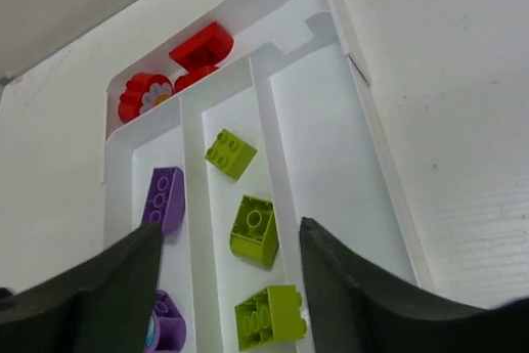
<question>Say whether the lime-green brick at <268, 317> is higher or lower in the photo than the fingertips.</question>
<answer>lower</answer>
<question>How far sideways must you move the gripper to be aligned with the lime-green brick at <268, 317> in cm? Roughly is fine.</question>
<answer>2 cm to the right</answer>
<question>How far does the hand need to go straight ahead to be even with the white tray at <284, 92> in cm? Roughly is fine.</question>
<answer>20 cm</answer>
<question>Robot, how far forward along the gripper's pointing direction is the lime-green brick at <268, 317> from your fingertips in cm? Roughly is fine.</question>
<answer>1 cm</answer>
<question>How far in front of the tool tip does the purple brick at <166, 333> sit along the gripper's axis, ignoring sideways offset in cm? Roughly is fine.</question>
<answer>3 cm</answer>
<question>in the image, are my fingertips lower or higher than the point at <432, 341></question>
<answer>higher</answer>
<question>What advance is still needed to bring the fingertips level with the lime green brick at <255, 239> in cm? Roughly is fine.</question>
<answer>7 cm</answer>
